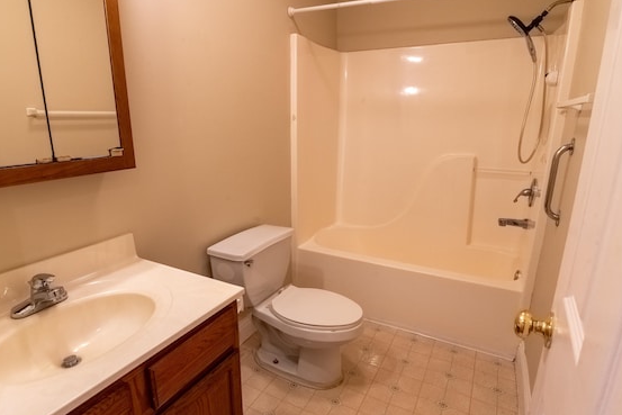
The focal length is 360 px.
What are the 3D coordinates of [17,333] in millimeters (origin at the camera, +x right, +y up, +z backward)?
(-806, -345, -945)

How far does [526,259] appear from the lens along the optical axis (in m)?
2.11

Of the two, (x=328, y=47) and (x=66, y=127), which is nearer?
(x=66, y=127)

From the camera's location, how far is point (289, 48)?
88.7 inches

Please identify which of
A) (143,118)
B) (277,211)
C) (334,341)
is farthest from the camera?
(277,211)

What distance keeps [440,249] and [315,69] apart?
64.3 inches

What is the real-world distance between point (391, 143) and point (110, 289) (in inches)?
90.0

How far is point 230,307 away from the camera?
1.17 m

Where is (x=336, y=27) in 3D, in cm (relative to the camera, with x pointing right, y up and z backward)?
(20, 141, -288)

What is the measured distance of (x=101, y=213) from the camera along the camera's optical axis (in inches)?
50.3

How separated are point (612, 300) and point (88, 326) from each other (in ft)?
4.20

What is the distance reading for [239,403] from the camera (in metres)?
1.31

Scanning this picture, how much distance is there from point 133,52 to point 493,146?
2316 millimetres

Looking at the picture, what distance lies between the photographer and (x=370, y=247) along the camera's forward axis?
119 inches

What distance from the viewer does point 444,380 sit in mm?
1931

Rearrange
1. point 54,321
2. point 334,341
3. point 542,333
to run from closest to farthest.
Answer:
point 542,333 < point 54,321 < point 334,341

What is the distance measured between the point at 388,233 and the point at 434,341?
958 mm

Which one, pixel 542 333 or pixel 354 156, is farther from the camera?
pixel 354 156

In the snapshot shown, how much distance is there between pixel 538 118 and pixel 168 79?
2.28 metres

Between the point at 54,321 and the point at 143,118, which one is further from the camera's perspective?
the point at 143,118

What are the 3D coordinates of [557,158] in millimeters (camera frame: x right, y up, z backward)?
(932, 187, -1418)

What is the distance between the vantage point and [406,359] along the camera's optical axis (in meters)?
2.09

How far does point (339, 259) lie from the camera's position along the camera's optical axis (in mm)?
2428
